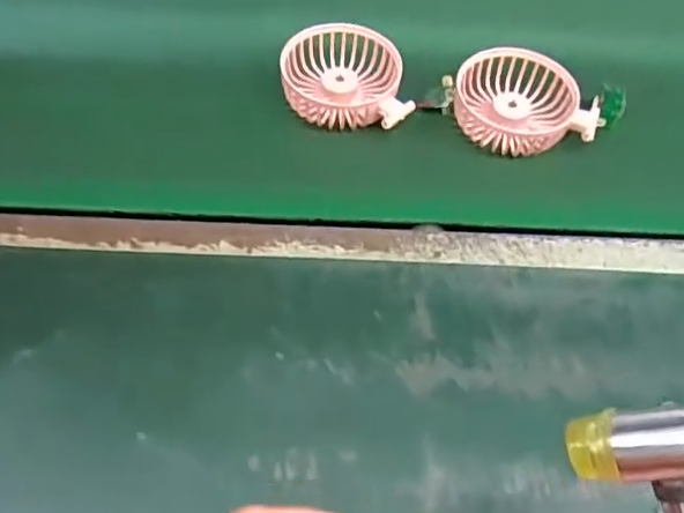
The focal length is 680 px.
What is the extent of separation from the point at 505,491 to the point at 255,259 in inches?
7.82

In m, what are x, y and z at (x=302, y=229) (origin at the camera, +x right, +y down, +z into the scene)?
(-0.026, -0.018, 0.441)

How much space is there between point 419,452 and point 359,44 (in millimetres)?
316

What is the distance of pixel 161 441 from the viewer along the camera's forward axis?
36.3 cm

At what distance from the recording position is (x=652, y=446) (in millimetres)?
223

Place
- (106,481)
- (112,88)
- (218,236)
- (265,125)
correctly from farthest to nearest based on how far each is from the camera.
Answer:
(265,125) > (112,88) > (218,236) > (106,481)

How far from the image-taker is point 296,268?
0.418 metres

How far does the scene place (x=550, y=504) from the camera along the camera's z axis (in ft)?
1.148

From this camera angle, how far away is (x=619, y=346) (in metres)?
0.403

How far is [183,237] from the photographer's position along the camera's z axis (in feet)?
1.421

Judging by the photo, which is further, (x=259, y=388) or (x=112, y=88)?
(x=112, y=88)

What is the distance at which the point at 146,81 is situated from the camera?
0.613 meters

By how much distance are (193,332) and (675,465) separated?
0.873 feet

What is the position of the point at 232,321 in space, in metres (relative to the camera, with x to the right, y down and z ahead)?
(-0.065, 0.039, 0.402)

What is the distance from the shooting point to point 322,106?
48.7 centimetres

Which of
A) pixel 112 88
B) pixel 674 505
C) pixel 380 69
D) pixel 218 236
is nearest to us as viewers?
pixel 674 505

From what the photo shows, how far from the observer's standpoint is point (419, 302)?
412 millimetres

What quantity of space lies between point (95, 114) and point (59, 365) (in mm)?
284

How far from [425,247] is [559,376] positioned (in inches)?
4.49

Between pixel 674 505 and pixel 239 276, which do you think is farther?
pixel 239 276

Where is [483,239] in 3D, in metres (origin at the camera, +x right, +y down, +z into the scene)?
(0.093, -0.011, 0.446)

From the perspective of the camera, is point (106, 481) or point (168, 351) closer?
point (106, 481)

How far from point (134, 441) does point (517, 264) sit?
0.255 metres
